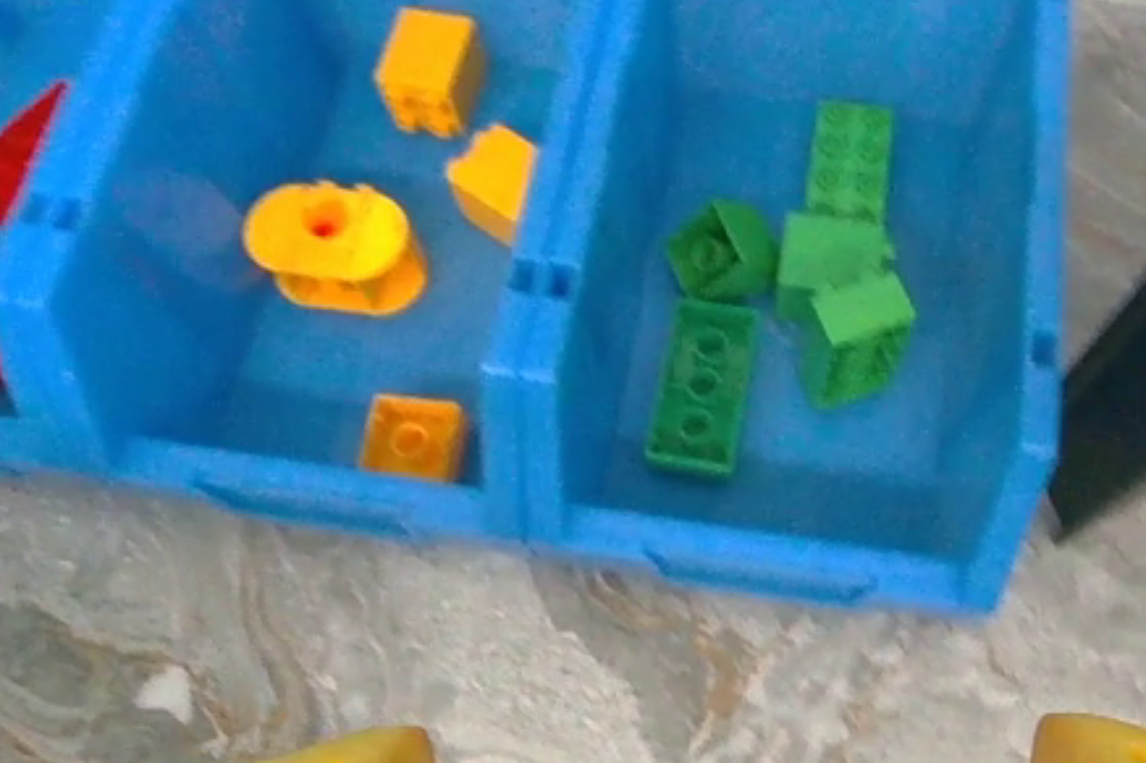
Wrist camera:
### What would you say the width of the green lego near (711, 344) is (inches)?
1.3 inches

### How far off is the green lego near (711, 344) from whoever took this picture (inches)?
15.6 inches

